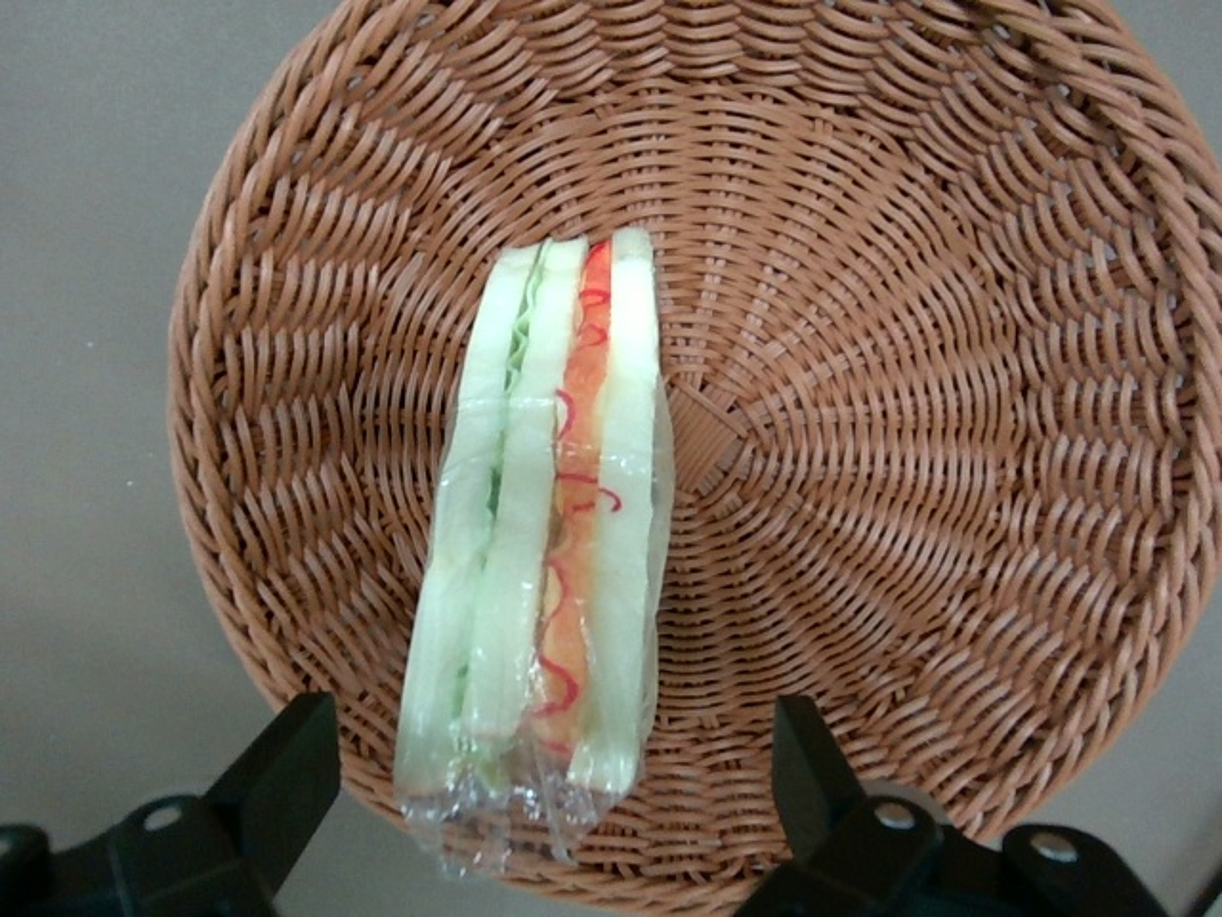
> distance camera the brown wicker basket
The camera sees the brown wicker basket at a depth of 23.0cm.
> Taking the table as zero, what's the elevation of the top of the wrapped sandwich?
The top of the wrapped sandwich is 13.0cm above the table.
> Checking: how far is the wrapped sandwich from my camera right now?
The estimated depth of the wrapped sandwich from the camera is 14.6cm.
